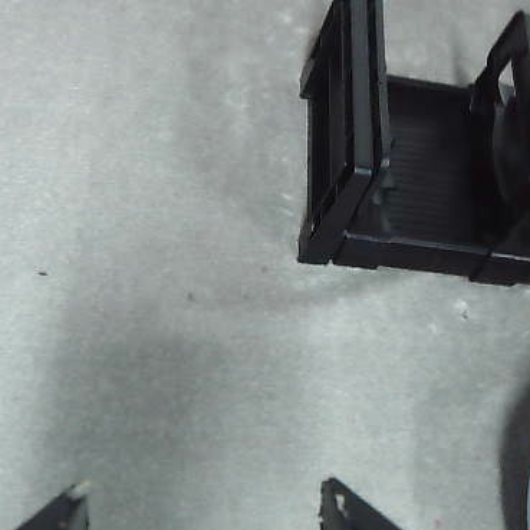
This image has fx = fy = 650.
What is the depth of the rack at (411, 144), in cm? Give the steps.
Real size ≈ 12.3 cm
Opposite edges: (470, 279), (488, 53)
Size in pixels = √((488 - 470)² + (279 - 53)²) = 227 px
Depth = focal length · real size / size in pixels = 650 · 12.3 / 227 = 35.2 cm
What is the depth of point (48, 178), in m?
0.335
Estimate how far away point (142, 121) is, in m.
0.356
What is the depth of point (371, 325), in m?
0.334
